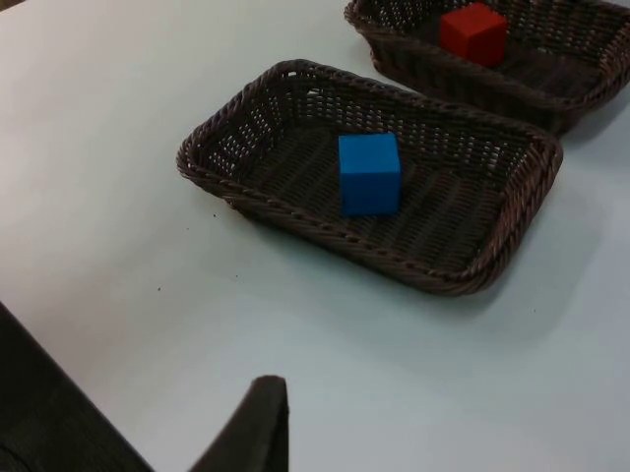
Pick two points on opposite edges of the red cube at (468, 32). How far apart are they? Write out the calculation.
True span ~ 6.8 cm
Opposite edges: (440, 29), (506, 37)
Span in the image = sqrt((506 - 440)**2 + (37 - 29)**2) = 66 px
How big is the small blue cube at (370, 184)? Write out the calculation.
True span ~ 6.9 cm
Opposite edges: (368, 135), (372, 214)
Span in the image = sqrt((372 - 368)**2 + (214 - 135)**2) = 79 px
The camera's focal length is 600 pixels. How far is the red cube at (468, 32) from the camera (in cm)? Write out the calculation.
Distance from the camera = focal length * true span / span in the image = 600 * 6.8 / 66 = 61.8 cm
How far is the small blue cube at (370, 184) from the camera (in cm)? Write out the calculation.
Distance from the camera = focal length * true span / span in the image = 600 * 6.9 / 79 = 52.4 cm
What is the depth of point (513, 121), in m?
0.514
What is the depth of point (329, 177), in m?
0.564
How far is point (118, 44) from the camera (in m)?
0.774
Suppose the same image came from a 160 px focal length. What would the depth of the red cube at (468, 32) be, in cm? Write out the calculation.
Distance from the camera = focal length * true span / span in the image = 160 * 6.8 / 66 = 16.5 cm
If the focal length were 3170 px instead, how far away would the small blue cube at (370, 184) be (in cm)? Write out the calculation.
Distance from the camera = focal length * true span / span in the image = 3170 * 6.9 / 79 = 276.9 cm
